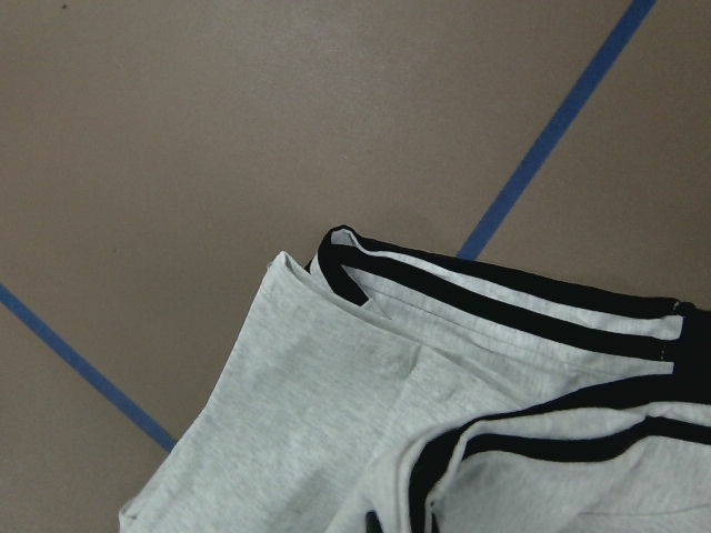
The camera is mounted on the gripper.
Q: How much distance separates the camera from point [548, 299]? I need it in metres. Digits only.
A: 0.262
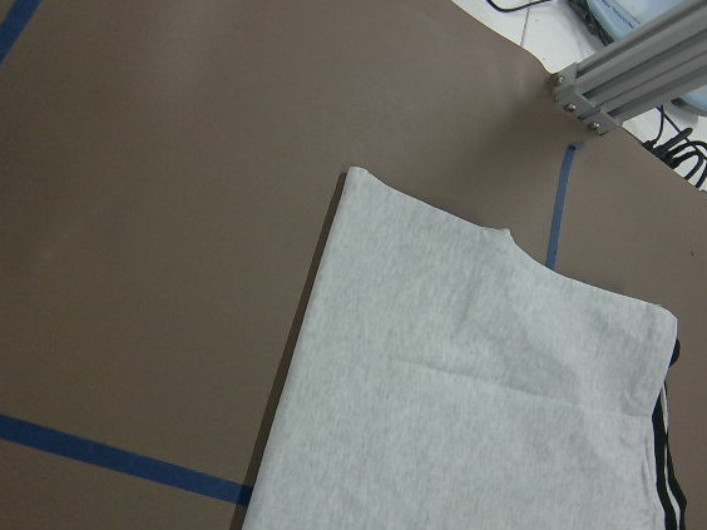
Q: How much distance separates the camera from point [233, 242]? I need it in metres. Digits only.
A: 0.343
